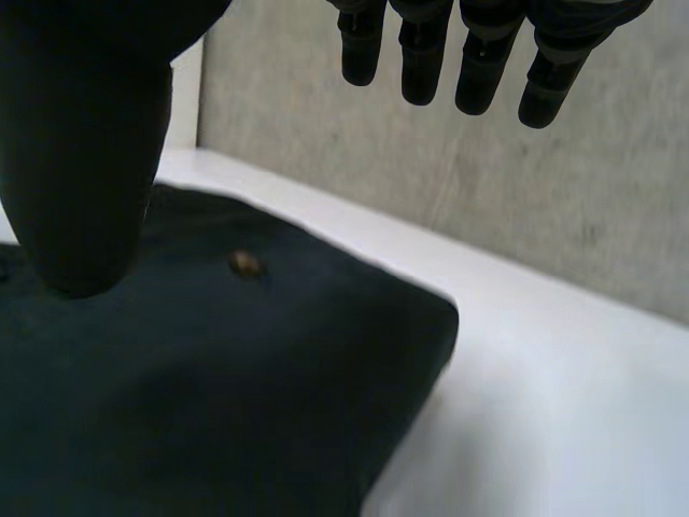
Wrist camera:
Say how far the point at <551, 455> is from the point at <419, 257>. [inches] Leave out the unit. 12.1
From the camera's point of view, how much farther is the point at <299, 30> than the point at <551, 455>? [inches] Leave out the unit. 19.0
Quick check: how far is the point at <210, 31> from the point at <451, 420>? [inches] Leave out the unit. 35.0
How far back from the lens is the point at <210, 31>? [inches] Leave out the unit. 34.0
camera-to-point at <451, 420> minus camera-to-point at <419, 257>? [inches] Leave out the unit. -10.7
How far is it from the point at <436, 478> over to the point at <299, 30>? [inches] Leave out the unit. 28.8
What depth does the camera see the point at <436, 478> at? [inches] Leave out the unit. 8.5
